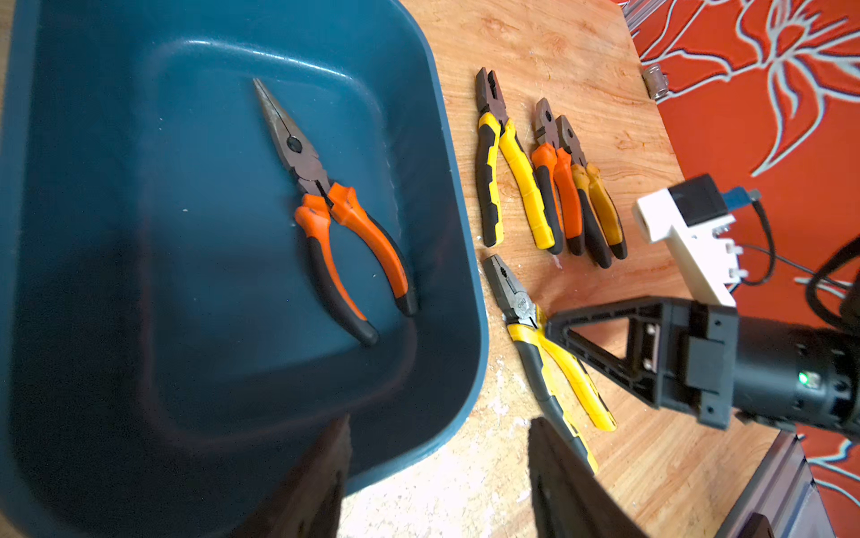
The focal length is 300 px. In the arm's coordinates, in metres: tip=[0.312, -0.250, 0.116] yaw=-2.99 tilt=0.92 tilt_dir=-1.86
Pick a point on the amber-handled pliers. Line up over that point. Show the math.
Amber-handled pliers: pixel (329, 200)
Spot straight below the gripper: (351, 406)
Error right in the image ≈ -0.027 m
Error up in the image ≈ 0.111 m
Image right, in the arm's axes = (cos(yaw), sin(yaw)) = (cos(-2.99), sin(-2.99)) = (-0.989, -0.151)
Image up, in the arm's axes = (-sin(yaw), cos(yaw)) = (0.151, -0.989)
Move = error right * image right + error up * image up = -0.027 * (-0.989, -0.151) + 0.111 * (0.151, -0.989) = (0.043, -0.106) m
Target = tip + move = (0.312, -0.250) + (0.043, -0.106) = (0.355, -0.356) m
Length of the move = sqrt(0.043^2 + (-0.106)^2) = 0.114 m
Lined up before the move (within 0.02 m)? 0.114 >= 0.02, so no
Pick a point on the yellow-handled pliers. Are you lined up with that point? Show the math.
Yellow-handled pliers: pixel (497, 131)
Spot straight below the gripper: (351, 406)
Error right in the image ≈ 0.113 m
Error up in the image ≈ 0.217 m
Image right, in the arm's axes = (cos(yaw), sin(yaw)) = (cos(-2.99), sin(-2.99)) = (-0.989, -0.151)
Image up, in the arm's axes = (-sin(yaw), cos(yaw)) = (0.151, -0.989)
Move = error right * image right + error up * image up = 0.113 * (-0.989, -0.151) + 0.217 * (0.151, -0.989) = (-0.079, -0.232) m
Target = tip + move = (0.312, -0.250) + (-0.079, -0.232) = (0.233, -0.482) m
Length of the move = sqrt((-0.079)^2 + (-0.232)^2) = 0.245 m
Lined up (within 0.02 m)? 0.245 >= 0.02, so no
